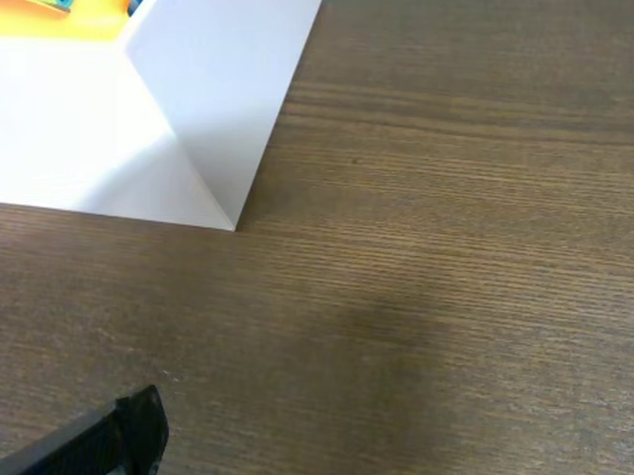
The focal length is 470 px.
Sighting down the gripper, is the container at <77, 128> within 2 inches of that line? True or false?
False
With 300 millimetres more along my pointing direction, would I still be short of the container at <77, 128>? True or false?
False
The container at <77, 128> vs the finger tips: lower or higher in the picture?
Higher
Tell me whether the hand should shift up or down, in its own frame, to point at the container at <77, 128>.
Up
